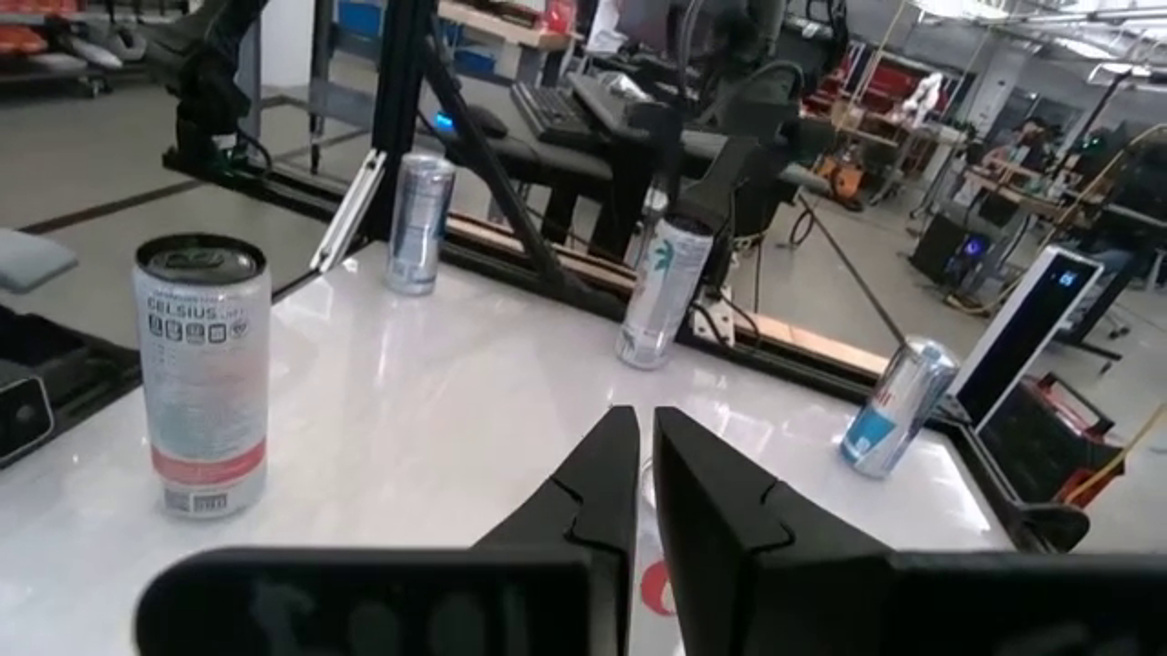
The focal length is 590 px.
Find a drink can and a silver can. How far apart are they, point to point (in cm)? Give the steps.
Drink can: pixel (679, 248), depth ≈ 56.4 cm
Silver can: pixel (427, 172), depth ≈ 56.9 cm
Offset in the image plane ≈ 25.3 cm
Depth offset = 56.9 - 56.4 = 0.5 cm
Straight-line distance = sqrt(offset in the image plane^2 + depth offset^2) = sqrt(25.3^2 + 0.5^2) = 25.3 cm
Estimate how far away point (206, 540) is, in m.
0.330
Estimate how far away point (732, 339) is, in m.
0.713
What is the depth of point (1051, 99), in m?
4.203
